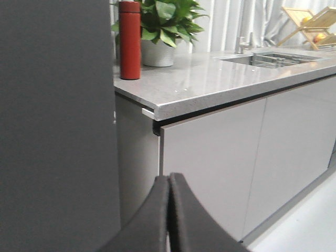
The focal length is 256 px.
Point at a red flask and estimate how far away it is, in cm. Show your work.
Location: (129, 39)
Opposite edges: (120, 40), (140, 40)
Size in the image = 140 − 120 = 20 px
Physical size ≈ 6.7 cm
Depth = focal length × physical size / size in the image = 256 × 6.7 / 20 = 85.8 cm
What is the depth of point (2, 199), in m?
0.433
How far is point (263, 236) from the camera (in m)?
1.462
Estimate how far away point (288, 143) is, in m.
1.263
